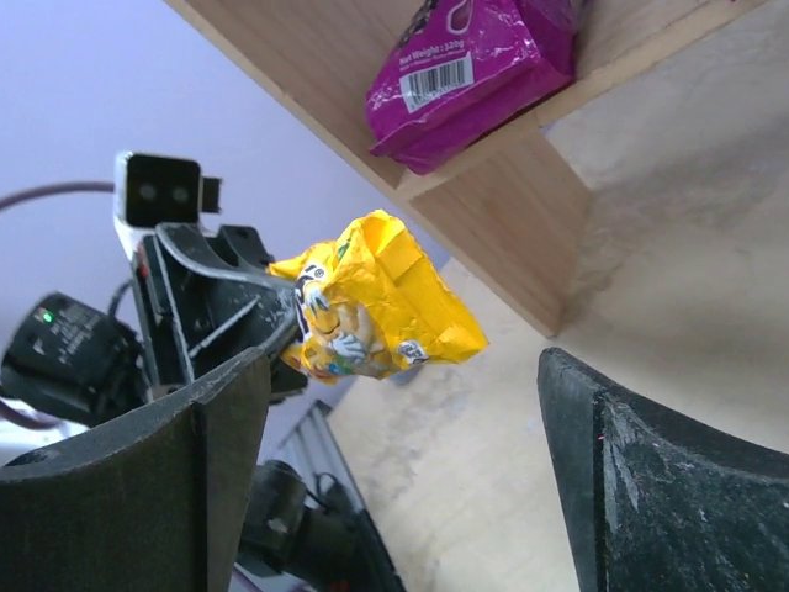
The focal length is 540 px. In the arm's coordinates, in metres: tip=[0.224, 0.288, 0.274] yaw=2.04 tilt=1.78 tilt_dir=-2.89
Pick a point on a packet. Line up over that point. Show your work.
Packet: at (382, 320)
Going straight down, the gripper lands at: (403, 359)
Gap right in the image ≈ 0.005 m, after correcting for the viewing angle (in raw pixels, the point is left of the landing spot)
Gap up in the image ≈ 0.001 m
Image right, in the arm's axes = (cos(yaw), sin(yaw)) = (cos(2.04), sin(2.04)) = (-0.452, 0.892)
Image up, in the arm's axes = (-sin(yaw), cos(yaw)) = (-0.892, -0.452)
Move = gap right * image right + gap up * image up = 0.005 * (-0.452, 0.892) + 0.001 * (-0.892, -0.452) = (-0.003, 0.004) m
Target = tip + move = (0.224, 0.288) + (-0.003, 0.004) = (0.221, 0.292) m
Length of the move = sqrt((-0.003)^2 + 0.004^2) = 0.005 m
Already lined up (within 0.02 m)? 0.005 < 0.02, so yes
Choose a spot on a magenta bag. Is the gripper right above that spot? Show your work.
Magenta bag: at (481, 58)
Going straight down, the gripper lands at: (403, 359)
Gap right in the image ≈ 0.059 m
Gap up in the image ≈ 0.212 m
Image right, in the arm's axes = (cos(yaw), sin(yaw)) = (cos(2.04), sin(2.04)) = (-0.452, 0.892)
Image up, in the arm's axes = (-sin(yaw), cos(yaw)) = (-0.892, -0.452)
Move = gap right * image right + gap up * image up = 0.059 * (-0.452, 0.892) + 0.212 * (-0.892, -0.452) = (-0.216, -0.043) m
Target = tip + move = (0.224, 0.288) + (-0.216, -0.043) = (0.008, 0.245) m
Length of the move = sqrt((-0.216)^2 + (-0.043)^2) = 0.220 m
Lined up (within 0.02 m)? 0.220 >= 0.02, so no
